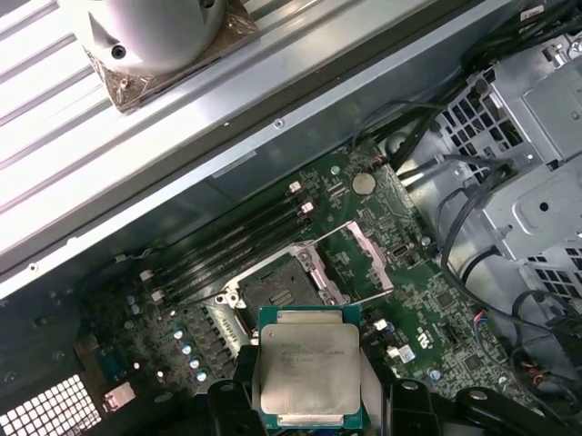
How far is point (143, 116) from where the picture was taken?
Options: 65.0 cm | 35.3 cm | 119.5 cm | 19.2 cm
35.3 cm
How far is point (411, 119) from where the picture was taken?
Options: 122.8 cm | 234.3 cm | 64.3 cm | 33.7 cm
33.7 cm
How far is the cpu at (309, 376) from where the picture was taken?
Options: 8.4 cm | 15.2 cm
15.2 cm
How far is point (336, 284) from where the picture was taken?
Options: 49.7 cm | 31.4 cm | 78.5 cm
31.4 cm
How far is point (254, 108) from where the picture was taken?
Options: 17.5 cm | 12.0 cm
17.5 cm
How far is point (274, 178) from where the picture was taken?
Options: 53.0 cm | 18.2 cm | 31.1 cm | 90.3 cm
31.1 cm
